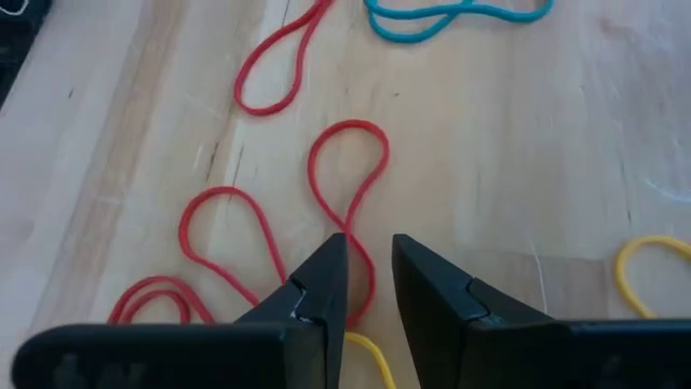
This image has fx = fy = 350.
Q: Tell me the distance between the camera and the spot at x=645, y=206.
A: The picture puts the spot at x=645, y=206 at a depth of 4.2 in.
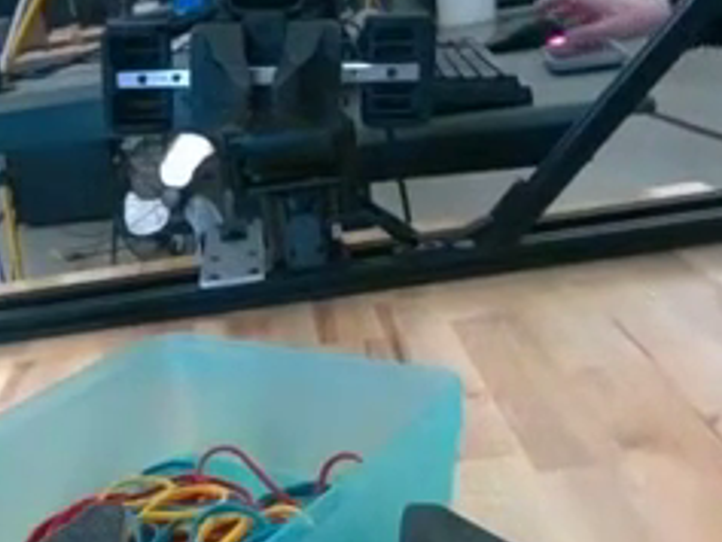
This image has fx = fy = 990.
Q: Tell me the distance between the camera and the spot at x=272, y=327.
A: The picture puts the spot at x=272, y=327 at a depth of 26.3 in.
